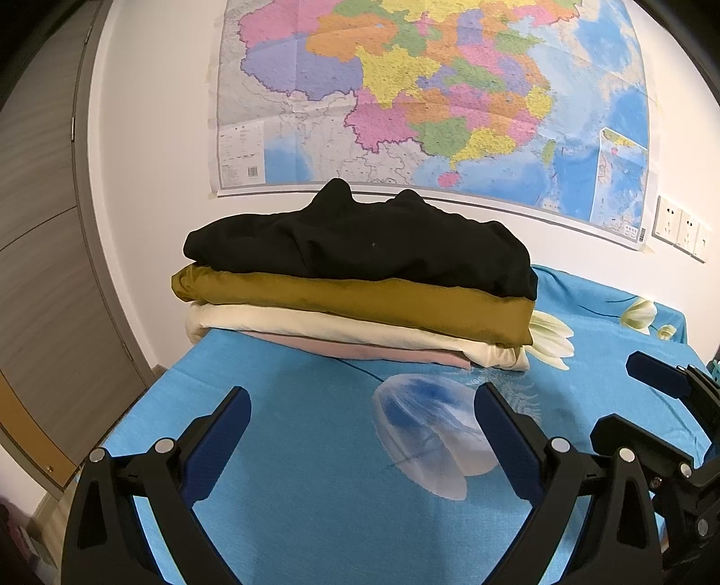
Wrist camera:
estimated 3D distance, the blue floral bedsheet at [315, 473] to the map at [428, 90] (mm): 521
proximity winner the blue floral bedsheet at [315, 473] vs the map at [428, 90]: blue floral bedsheet
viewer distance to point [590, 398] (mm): 230
